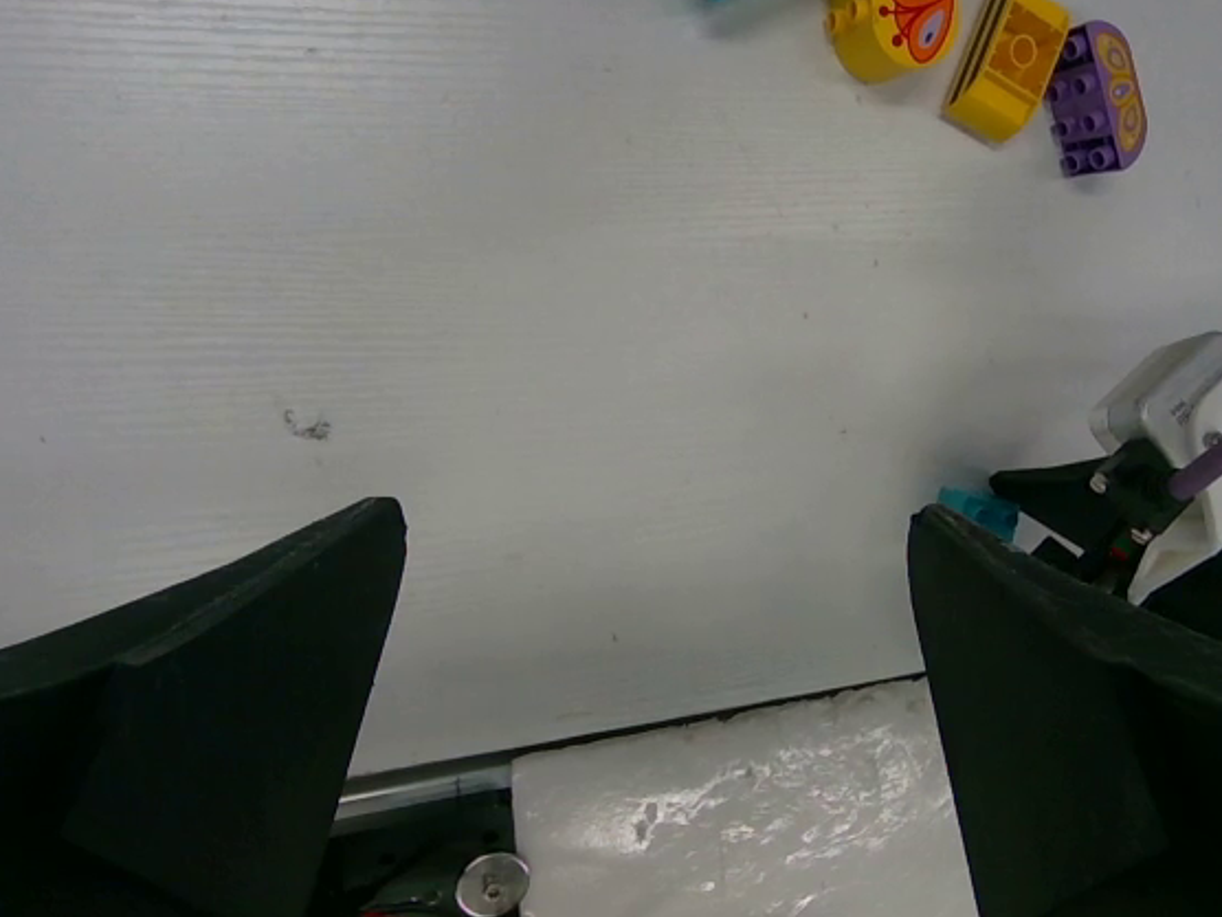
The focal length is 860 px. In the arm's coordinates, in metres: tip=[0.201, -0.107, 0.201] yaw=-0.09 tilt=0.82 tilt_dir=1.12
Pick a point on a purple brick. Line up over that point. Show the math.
Purple brick: at (1093, 93)
Where the gripper would land: (494, 402)
Error right in the image ≈ 0.245 m
Error up in the image ≈ 0.125 m
Image right, in the arm's axes = (cos(yaw), sin(yaw)) = (cos(-0.09), sin(-0.09)) = (0.996, -0.090)
Image up, in the arm's axes = (-sin(yaw), cos(yaw)) = (0.090, 0.996)
Move = error right × image right + error up × image up = 0.245 × (0.996, -0.090) + 0.125 × (0.090, 0.996) = (0.255, 0.102) m
Goal = tip + move = (0.201, -0.107) + (0.255, 0.102) = (0.456, -0.005) m
Length of the move = √(0.255² + 0.102²) = 0.275 m
Lined up already (within 0.02 m)? 0.275 ≥ 0.02, so no
